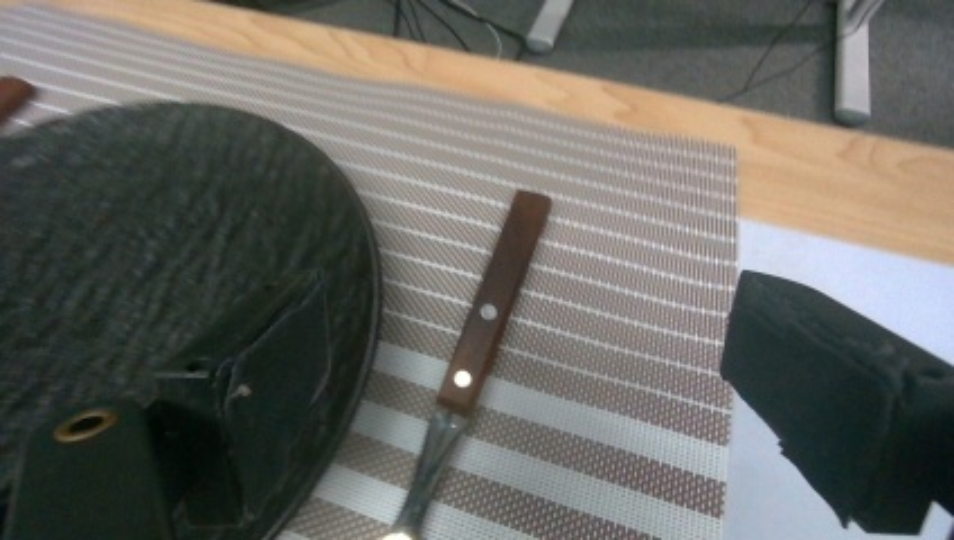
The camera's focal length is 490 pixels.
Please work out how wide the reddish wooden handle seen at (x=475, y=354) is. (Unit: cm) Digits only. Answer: 1.4
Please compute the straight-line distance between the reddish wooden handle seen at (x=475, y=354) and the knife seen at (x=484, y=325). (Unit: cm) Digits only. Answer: 1.2
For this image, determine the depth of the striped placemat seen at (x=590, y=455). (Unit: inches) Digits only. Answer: 6.4
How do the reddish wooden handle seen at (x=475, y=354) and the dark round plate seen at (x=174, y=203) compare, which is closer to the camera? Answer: reddish wooden handle
